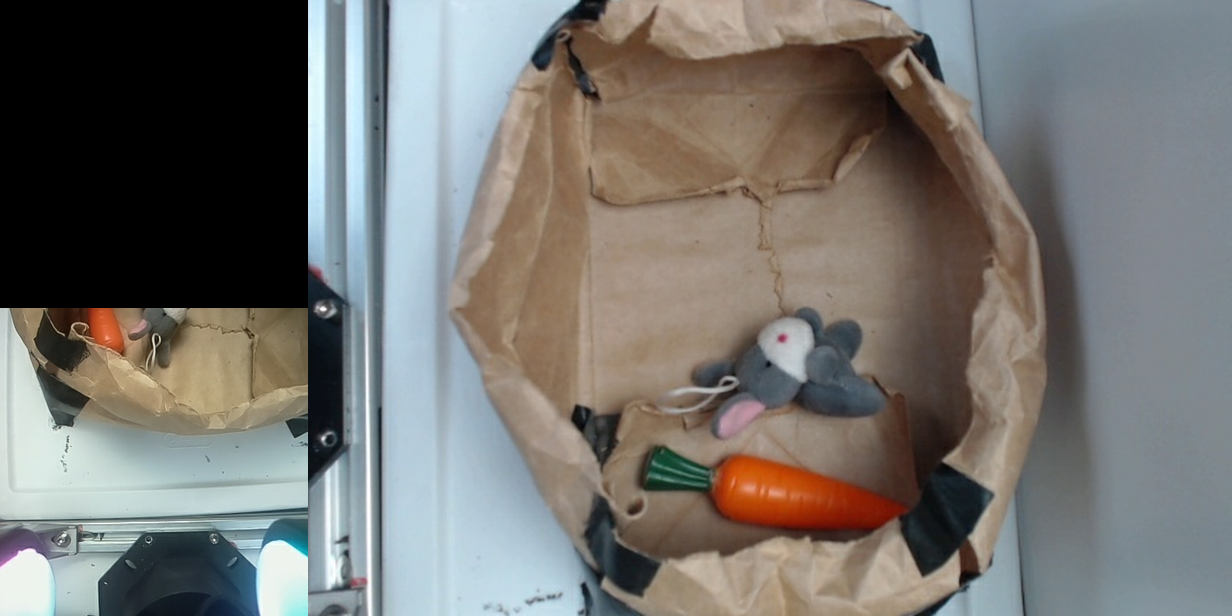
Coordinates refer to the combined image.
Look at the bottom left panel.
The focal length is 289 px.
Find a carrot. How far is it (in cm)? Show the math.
Pixel: (103, 311)
Opposite edges: (87, 317), (112, 309)
Span in the image = √((112 - 87)² + (317 - 309)²) = 26 px
Actual span ≈ 2.4 cm
Distance = focal length · actual span / span in the image = 289 · 2.4 / 26 = 26.7 cm
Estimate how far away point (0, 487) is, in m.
0.287
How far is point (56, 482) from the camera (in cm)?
28.7
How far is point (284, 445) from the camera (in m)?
0.286
